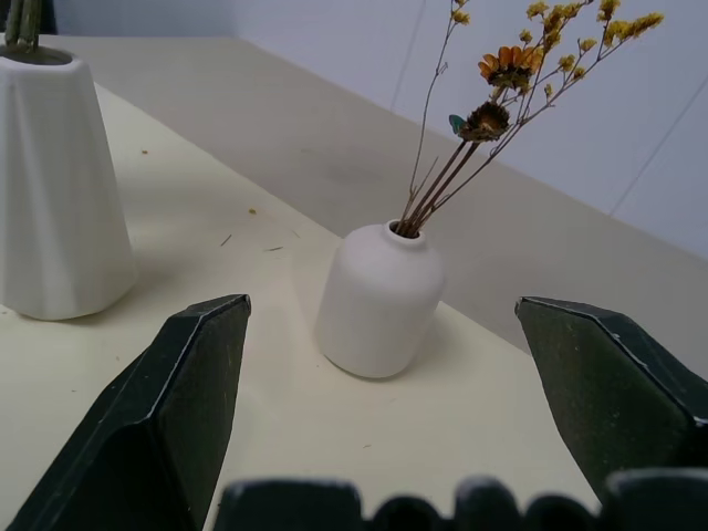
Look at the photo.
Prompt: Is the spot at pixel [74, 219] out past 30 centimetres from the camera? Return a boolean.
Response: False

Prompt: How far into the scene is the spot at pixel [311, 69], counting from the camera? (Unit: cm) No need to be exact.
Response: 85 centimetres.

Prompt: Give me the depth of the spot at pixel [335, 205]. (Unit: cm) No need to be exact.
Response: 48 centimetres.

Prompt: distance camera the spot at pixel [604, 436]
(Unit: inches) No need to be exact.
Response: 3 inches.

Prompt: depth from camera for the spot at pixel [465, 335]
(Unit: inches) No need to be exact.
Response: 14 inches.

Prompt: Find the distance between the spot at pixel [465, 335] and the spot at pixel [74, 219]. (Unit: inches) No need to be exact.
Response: 11 inches.

